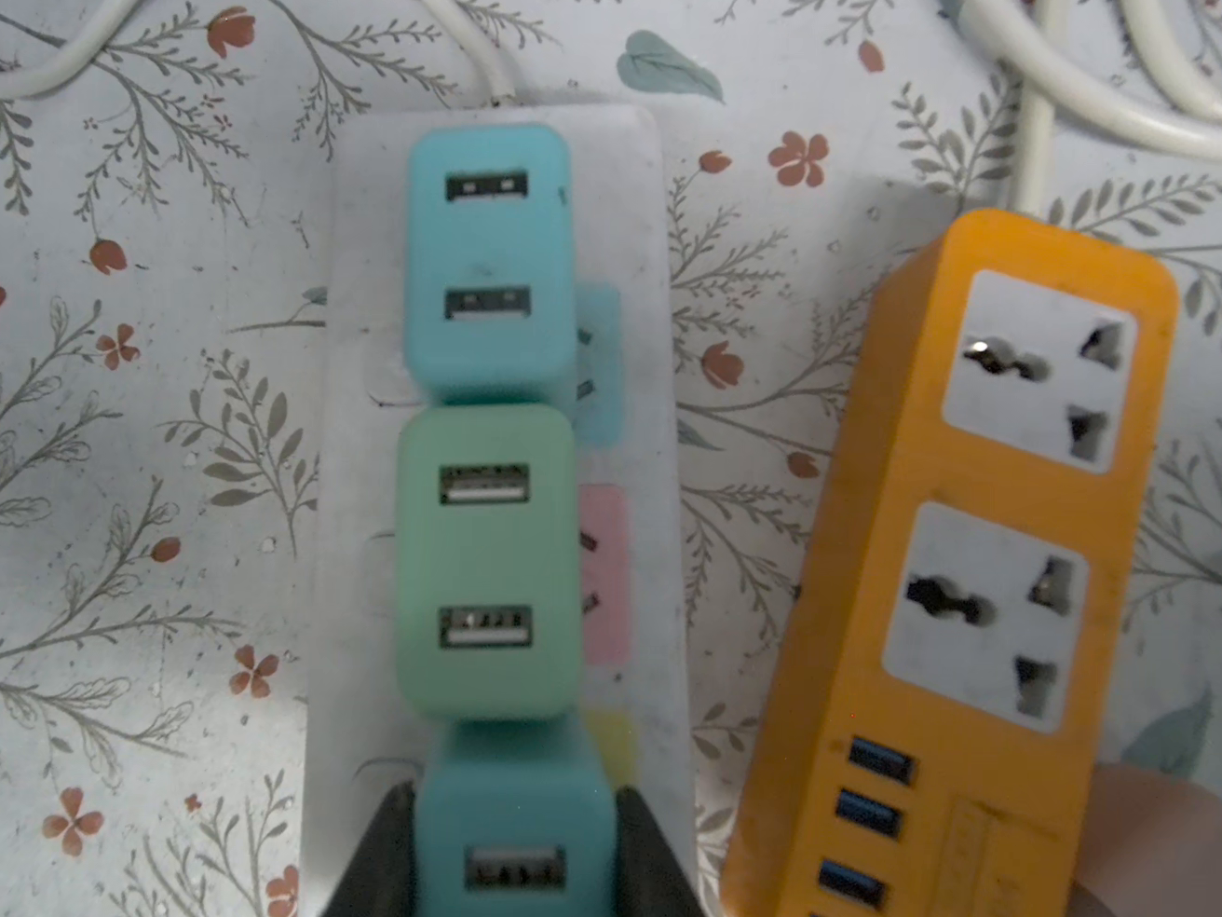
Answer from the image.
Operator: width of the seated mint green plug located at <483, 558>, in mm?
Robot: Roughly 25 mm
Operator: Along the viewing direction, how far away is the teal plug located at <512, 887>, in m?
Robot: Roughly 0.078 m
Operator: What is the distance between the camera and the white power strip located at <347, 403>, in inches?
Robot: Roughly 5.4 in
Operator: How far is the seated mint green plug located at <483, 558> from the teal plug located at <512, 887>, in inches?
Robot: Roughly 1.5 in
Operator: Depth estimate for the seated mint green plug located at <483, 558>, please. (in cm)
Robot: Roughly 8.6 cm
